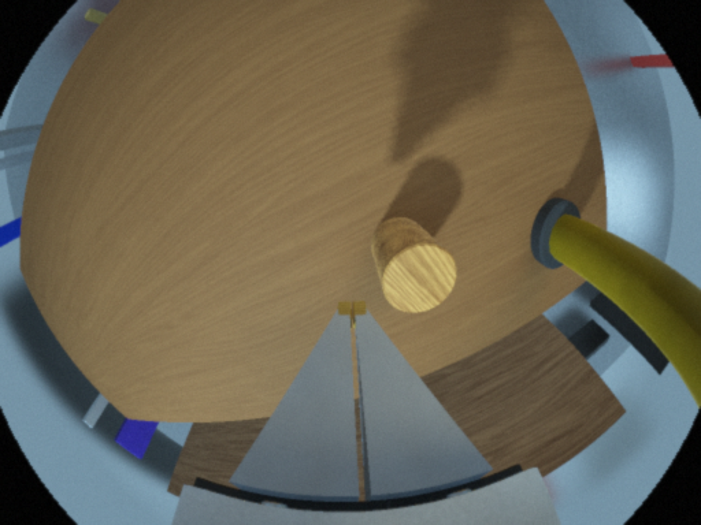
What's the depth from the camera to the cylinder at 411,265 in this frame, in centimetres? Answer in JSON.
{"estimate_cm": 15.1}
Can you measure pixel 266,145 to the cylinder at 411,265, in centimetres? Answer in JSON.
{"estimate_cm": 16.1}
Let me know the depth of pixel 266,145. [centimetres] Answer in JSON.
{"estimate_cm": 18.4}
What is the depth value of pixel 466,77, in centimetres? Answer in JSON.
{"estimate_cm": 15.7}
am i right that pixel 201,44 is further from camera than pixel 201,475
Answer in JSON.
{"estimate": false}
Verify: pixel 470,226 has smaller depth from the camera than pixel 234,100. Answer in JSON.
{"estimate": false}
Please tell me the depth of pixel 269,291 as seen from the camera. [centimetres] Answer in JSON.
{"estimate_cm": 24.4}
